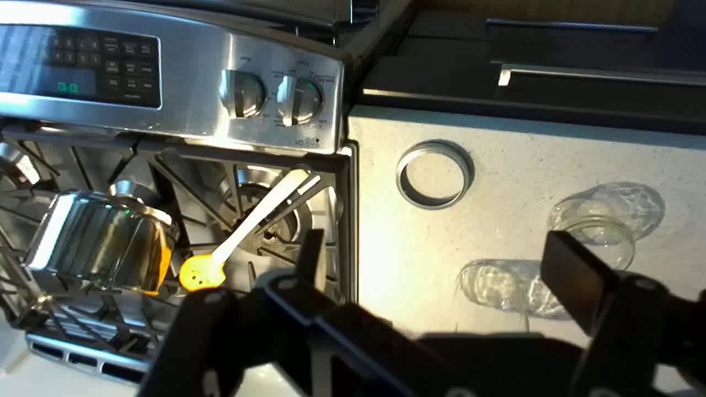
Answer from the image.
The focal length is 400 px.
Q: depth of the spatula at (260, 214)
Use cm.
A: Approximately 52.3 cm
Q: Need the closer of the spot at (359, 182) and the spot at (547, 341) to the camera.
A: The spot at (547, 341)
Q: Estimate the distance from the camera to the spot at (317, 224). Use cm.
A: Approximately 54.7 cm
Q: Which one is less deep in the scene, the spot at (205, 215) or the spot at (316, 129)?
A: The spot at (316, 129)
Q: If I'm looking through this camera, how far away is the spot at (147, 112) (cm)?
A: Approximately 48.9 cm
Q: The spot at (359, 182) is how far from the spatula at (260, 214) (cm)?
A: Approximately 13.5 cm
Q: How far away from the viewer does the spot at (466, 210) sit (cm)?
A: Approximately 50.2 cm
